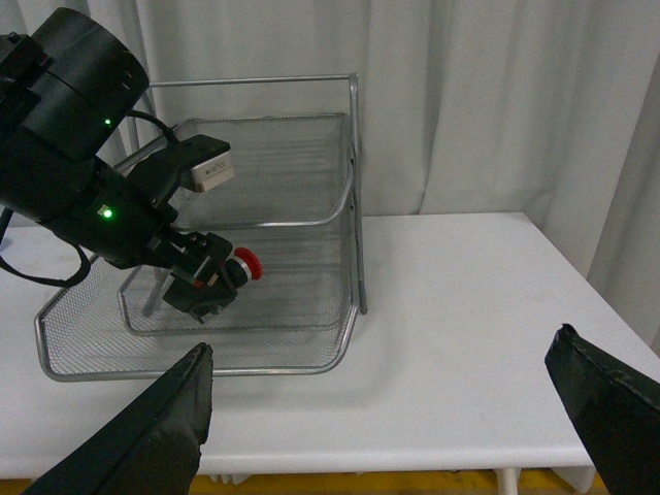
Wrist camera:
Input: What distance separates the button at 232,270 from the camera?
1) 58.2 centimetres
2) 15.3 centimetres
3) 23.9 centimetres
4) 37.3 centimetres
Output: 4)
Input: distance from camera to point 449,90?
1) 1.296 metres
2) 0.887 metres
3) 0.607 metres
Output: 3)
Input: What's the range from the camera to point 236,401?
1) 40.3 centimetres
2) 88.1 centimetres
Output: 1)
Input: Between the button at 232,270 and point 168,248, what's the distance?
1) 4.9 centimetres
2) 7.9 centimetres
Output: 2)
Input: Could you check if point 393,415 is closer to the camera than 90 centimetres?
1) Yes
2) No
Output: 1)
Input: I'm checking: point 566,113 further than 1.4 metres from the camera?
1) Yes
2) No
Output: 2)
